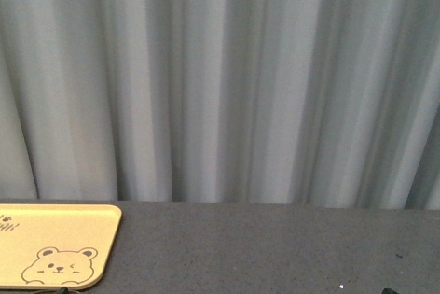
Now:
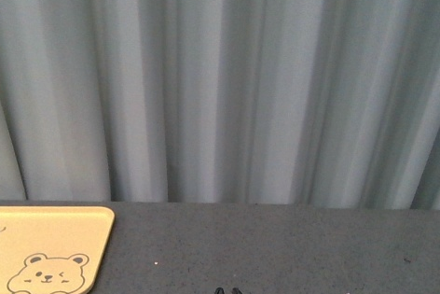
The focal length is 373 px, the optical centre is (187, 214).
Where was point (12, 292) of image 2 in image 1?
[26, 281]
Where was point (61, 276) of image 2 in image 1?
[72, 268]
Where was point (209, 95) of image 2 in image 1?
[211, 100]
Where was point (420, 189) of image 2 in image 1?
[414, 190]
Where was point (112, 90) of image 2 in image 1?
[120, 94]
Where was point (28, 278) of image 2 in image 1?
[41, 269]
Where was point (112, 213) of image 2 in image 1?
[119, 210]
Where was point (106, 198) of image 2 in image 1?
[114, 197]
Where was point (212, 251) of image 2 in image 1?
[213, 246]
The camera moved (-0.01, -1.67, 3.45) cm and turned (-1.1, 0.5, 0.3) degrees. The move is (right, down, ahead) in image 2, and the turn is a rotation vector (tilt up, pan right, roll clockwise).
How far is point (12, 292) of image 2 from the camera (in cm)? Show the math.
In image 1: (26, 281)
Lens distortion: small
Corrected for the turn = (26, 281) rotated by (1.1, -0.5, -0.3) degrees = (23, 275)
Parallax in y = 275 − 292 = -17 px
Pixels from centre = 275 − 214 = 61 px
Depth = (focal length × move down − pixels from centre × move ahead) ÷ parallax = (373 × (-1.67) − 61 × 3.45) ÷ (-17) = (-622.91 − 210.45) ÷ (-17) = -833.36 ÷ (-17) = 49.0 cm
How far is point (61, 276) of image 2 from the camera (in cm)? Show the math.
In image 1: (72, 268)
Lens distortion: small
Corrected for the turn = (72, 268) rotated by (1.1, -0.5, -0.3) degrees = (69, 261)
Parallax in y = 261 − 276 = -15 px
Pixels from centre = 261 − 214 = 47 px
Depth = (focal length × move down − pixels from centre × move ahead) ÷ parallax = (373 × (-1.67) − 47 × 3.45) ÷ (-15) = (-622.91 − 162.15) ÷ (-15) = -785.06 ÷ (-15) = 52.3 cm
